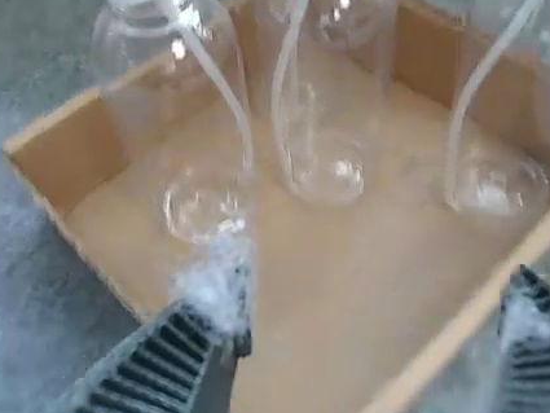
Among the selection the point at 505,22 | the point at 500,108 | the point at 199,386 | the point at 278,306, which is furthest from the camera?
the point at 278,306

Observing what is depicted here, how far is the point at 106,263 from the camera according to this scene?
214mm

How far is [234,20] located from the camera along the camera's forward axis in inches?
9.07

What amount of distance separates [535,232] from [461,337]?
0.127ft

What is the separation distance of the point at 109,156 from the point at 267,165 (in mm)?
62

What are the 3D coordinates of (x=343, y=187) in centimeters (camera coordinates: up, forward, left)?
(0.7, 22.3, -2.6)

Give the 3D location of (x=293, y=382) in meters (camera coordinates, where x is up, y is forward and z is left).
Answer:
(-0.055, 0.184, -0.006)

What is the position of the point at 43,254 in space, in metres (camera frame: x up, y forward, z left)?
(-0.018, 0.221, 0.088)

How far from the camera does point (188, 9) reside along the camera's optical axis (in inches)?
5.84

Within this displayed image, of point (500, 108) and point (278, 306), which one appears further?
point (278, 306)

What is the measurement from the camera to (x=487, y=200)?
20.4 centimetres

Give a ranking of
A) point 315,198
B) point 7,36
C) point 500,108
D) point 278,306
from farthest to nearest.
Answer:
point 7,36, point 315,198, point 278,306, point 500,108

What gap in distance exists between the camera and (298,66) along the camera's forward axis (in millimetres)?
174

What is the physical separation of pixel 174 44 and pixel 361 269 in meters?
0.101

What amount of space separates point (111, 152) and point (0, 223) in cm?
5.3

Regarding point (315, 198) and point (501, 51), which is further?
point (315, 198)

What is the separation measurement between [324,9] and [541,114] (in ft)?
0.228

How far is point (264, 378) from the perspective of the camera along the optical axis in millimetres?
186

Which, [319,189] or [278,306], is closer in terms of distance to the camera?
[278,306]

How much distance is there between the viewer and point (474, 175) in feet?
0.666

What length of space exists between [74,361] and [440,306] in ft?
0.403

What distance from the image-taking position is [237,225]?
0.717 feet

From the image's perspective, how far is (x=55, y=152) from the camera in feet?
0.682
